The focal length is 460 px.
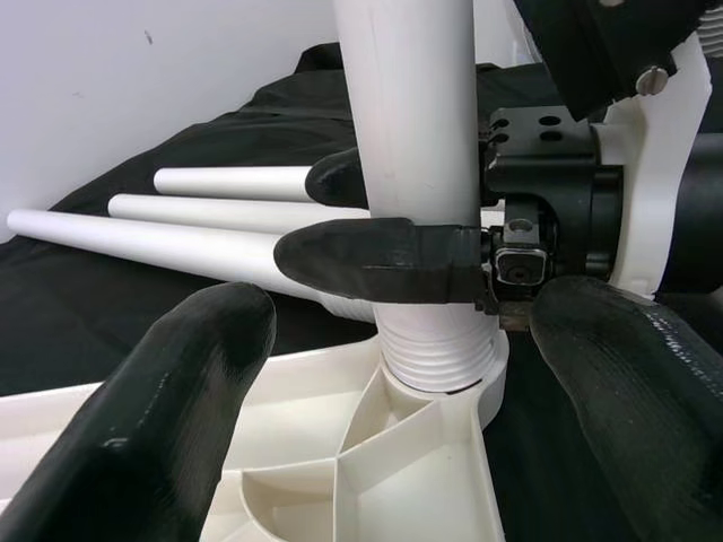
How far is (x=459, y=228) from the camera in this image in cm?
12.9

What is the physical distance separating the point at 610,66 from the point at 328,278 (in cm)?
9.0

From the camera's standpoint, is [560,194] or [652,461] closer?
[652,461]

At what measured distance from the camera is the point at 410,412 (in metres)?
0.195

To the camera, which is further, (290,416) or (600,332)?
(290,416)

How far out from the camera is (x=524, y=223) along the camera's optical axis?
123mm

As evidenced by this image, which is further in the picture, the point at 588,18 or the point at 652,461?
the point at 588,18

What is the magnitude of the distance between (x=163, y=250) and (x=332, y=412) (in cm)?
20.0

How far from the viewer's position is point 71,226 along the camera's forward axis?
399 millimetres

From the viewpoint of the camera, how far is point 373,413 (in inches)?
7.73

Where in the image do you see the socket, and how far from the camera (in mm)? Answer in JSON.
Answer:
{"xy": [493, 391], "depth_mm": 190}

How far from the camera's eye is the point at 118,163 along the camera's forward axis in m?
0.489

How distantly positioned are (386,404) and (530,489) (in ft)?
0.214

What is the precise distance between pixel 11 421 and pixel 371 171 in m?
0.235

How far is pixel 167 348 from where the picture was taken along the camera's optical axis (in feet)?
0.220

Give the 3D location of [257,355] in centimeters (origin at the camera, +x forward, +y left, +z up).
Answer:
(8.9, 2.1, -1.6)

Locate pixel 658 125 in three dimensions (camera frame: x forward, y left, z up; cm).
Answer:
(10.3, -6.7, 3.3)

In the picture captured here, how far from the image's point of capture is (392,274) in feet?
0.423
